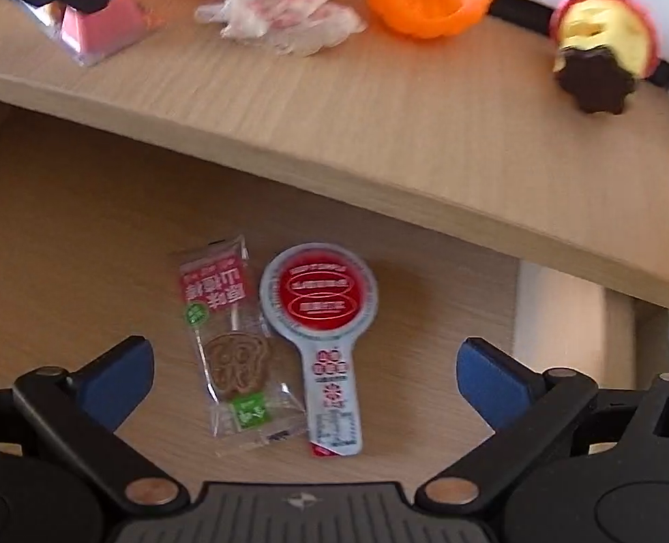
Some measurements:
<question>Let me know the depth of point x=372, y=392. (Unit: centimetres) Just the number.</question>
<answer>24.5</answer>
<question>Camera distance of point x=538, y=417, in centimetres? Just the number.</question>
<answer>7.8</answer>
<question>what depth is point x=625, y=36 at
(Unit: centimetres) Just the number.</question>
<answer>17.4</answer>
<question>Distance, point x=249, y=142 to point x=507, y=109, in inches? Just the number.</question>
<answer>4.1</answer>
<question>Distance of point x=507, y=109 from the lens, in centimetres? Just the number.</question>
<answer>19.5</answer>
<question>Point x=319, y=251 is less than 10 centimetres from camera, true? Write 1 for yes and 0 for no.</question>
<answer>0</answer>
